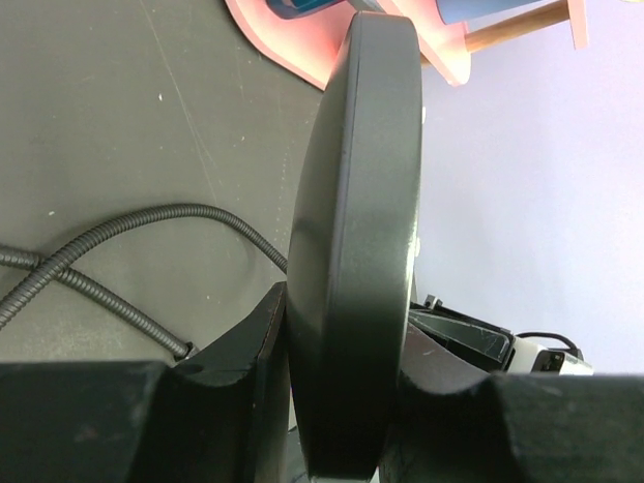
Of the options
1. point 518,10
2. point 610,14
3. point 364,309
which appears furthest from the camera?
point 518,10

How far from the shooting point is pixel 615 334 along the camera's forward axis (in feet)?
2.385

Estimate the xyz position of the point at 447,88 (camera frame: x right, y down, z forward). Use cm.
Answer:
(27.0, -32.8, 85.8)

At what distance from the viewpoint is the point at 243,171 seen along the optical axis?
0.492 metres

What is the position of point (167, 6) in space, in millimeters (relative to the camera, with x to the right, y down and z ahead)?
(-162, -246, 419)

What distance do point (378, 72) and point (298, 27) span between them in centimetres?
55.2

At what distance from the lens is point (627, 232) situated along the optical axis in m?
0.703

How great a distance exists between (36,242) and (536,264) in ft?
2.639

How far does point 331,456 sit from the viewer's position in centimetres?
8.6

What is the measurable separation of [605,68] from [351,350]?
865mm

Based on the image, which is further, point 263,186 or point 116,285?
point 263,186

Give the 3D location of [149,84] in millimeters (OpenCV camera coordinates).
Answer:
(-169, -155, 396)

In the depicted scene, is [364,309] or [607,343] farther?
[607,343]

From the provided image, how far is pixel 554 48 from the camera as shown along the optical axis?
742mm

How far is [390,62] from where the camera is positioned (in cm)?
8.2

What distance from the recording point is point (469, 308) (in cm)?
87.0

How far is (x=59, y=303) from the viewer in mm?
315

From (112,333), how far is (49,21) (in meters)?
0.262

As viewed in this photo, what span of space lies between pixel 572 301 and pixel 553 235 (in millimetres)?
131

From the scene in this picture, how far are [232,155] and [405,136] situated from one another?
16.80 inches

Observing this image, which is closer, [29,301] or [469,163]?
[29,301]

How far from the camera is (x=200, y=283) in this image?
42.6cm

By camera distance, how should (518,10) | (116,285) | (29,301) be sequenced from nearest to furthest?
(29,301) → (116,285) → (518,10)
